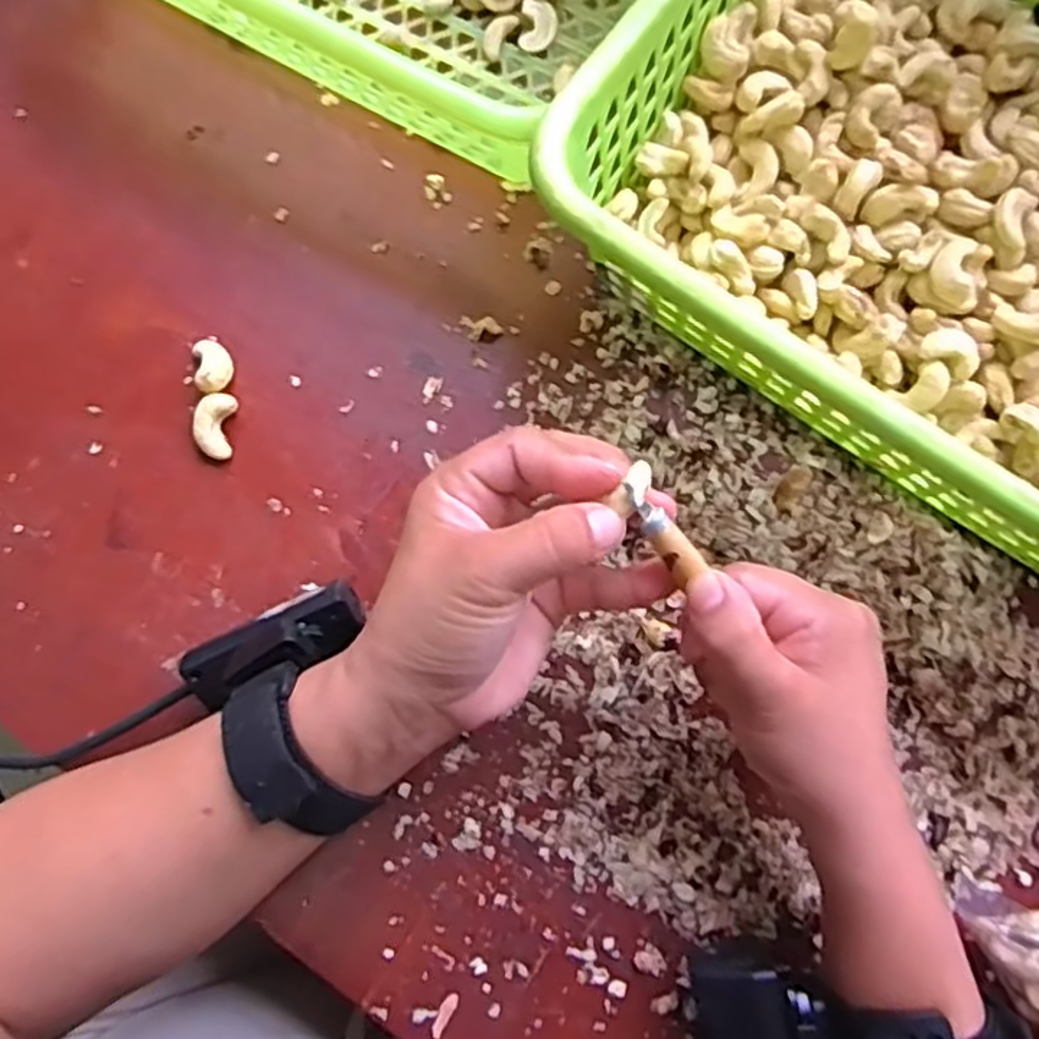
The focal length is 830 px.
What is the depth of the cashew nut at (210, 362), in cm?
37.6
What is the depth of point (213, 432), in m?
0.363
